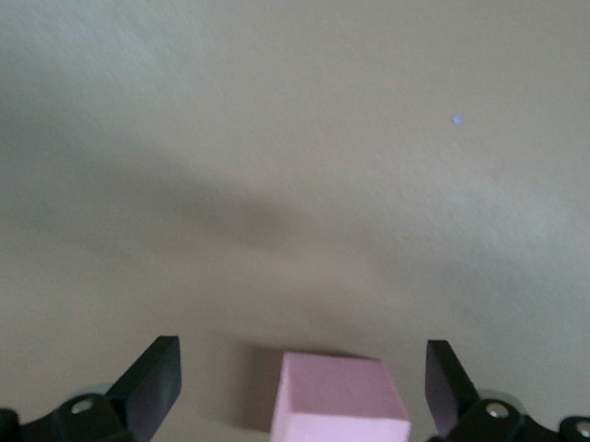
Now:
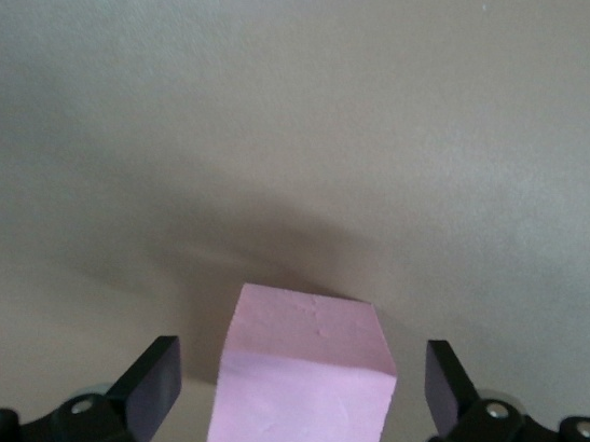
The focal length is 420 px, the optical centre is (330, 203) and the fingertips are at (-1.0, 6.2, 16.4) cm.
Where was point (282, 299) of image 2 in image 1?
[316, 364]
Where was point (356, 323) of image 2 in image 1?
[373, 380]
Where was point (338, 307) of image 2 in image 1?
[358, 367]
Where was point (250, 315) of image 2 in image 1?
[297, 381]
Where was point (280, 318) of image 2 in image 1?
[318, 381]
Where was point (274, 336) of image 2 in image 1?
[316, 397]
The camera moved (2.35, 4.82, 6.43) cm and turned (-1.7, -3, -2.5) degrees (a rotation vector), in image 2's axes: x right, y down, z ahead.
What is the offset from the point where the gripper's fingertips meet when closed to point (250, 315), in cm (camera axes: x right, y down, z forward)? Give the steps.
Same point in image 1: (297, 381)
Lens distortion: small
With the camera's turn undone = (297, 381) rotated by (1.7, 3, 2.5) degrees = (312, 365)
Parallax in x = 312 - 250 = 62 px
Pixels from centre = 312 - 330 = -18 px
Depth = (focal length · move right - pixels from centre · move ahead) / parallax = (420 · 2.35 - (-18) · 6.43) / 62 = (987 - (-115.74)) / 62 = 1102.74 / 62 = 17.8 cm
Right of the camera = (x - centre x) · depth / focal length = (250 - 330) · 17.8 / 420 = -3.4 cm
Down from the camera = (y - centre y) · depth / focal length = (315 - 203) · 17.8 / 420 = 4.7 cm
Offset = (right, down, depth) - fingertips = (-3.4, 4.7, 17.8) - (-1.0, 6.2, 16.4) = (-2.4, -1.5, 1.4) cm
Would the fingertips close on that exact spot? maybe
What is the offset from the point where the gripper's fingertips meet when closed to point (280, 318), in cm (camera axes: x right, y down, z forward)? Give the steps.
Same point in image 1: (318, 381)
Lens distortion: small
With the camera's turn undone = (318, 381) rotated by (1.7, 3, 2.5) degrees = (333, 366)
Parallax in x = 333 - 280 = 53 px
Pixels from centre = 333 - 330 = 3 px
Depth = (focal length · move right - pixels from centre · move ahead) / parallax = (420 · 2.35 - 3 · 6.43) / 53 = (987 - 19.29) / 53 = 967.71 / 53 = 18.3 cm
Right of the camera = (x - centre x) · depth / focal length = (280 - 330) · 18.3 / 420 = -2.2 cm
Down from the camera = (y - centre y) · depth / focal length = (318 - 203) · 18.3 / 420 = 5.0 cm
Offset = (right, down, depth) - fingertips = (-2.2, 5.0, 18.3) - (-1.0, 6.2, 16.4) = (-1.2, -1.2, 1.9) cm
Would the fingertips close on that exact spot? no
